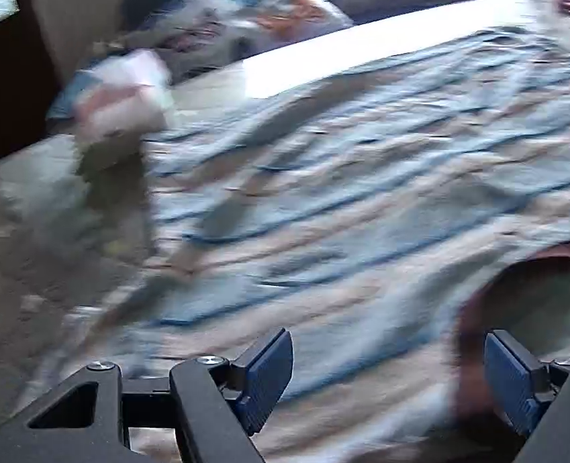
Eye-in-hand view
Comparing the surface at 93,354 with the surface at 312,345, the nearer to the camera is the surface at 312,345.
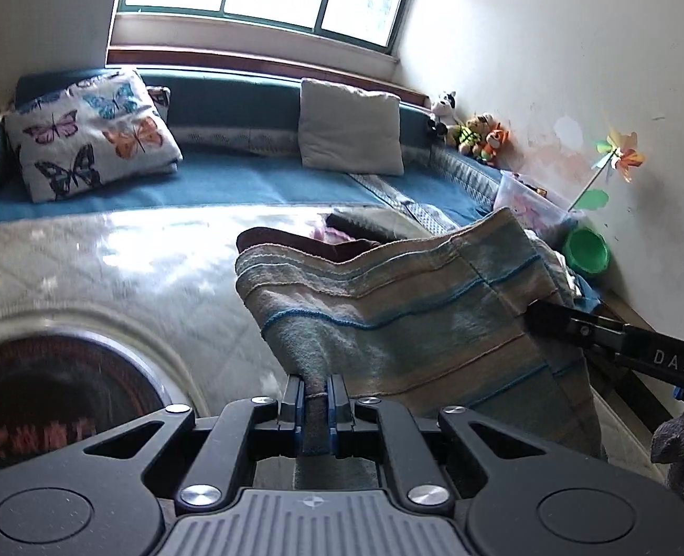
Comparing the surface at 576,72 with the surface at 476,280, the nearer to the camera is the surface at 476,280.
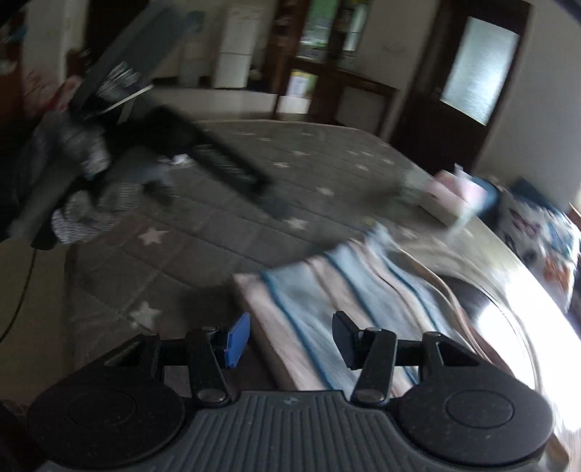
Comparing the surface at 72,190 with the surface at 407,166, the nearer to the camera is the surface at 72,190.
